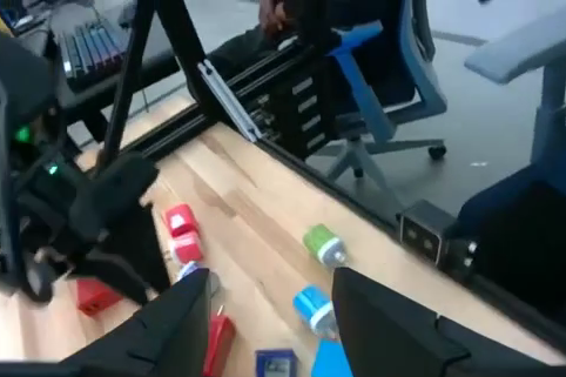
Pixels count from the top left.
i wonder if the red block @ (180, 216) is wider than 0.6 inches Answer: Yep.
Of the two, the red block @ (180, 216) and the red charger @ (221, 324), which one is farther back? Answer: The red block.
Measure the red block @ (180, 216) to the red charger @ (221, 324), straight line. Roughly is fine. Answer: Roughly 17 centimetres.
